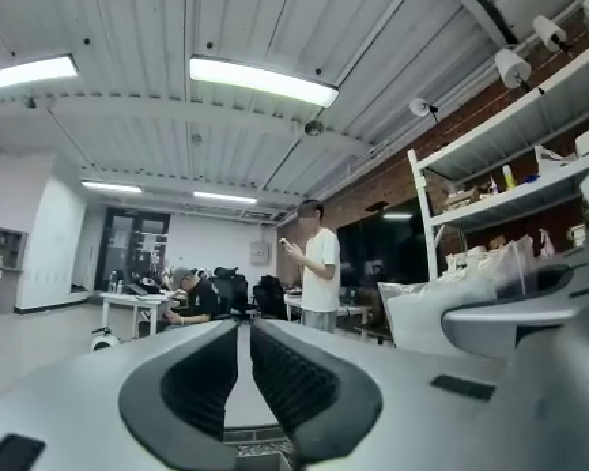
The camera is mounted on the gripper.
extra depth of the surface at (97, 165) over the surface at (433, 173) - 106 centimeters
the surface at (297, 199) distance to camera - 436 centimeters
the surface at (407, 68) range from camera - 157 centimeters
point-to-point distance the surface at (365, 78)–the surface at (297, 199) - 284 centimeters
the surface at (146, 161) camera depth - 273 centimeters
